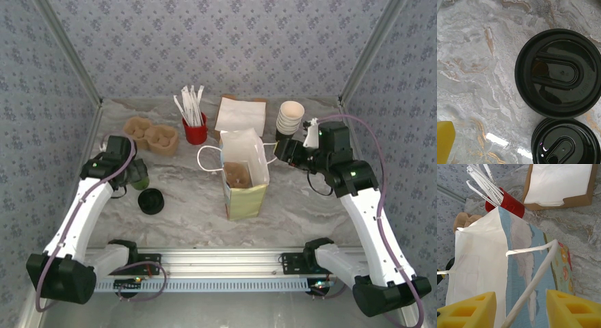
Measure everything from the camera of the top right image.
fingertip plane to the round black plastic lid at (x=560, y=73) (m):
0.05
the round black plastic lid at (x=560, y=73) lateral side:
right
